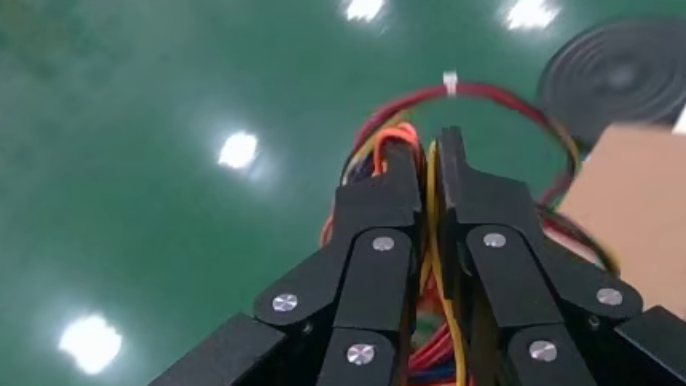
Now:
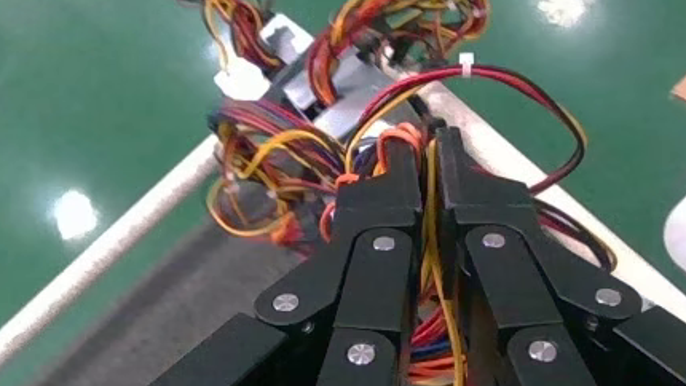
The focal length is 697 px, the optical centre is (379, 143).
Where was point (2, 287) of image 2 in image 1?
out of view
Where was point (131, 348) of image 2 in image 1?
out of view
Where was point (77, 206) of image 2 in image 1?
out of view
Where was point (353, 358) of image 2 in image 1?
on the gripper
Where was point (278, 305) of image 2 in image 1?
on the gripper
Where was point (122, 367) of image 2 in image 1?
out of view
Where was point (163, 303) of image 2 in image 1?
out of view
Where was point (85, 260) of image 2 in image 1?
out of view
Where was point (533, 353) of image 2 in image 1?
on the gripper
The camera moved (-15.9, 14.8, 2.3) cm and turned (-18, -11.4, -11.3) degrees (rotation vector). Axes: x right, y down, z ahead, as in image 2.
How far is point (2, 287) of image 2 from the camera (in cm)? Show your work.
Match in image 1: out of view, so can't triangulate
Depth by eye ≈ 245.1 cm
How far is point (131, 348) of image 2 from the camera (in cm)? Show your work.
Match in image 1: out of view, so can't triangulate
Depth by eye ≈ 69.1 cm
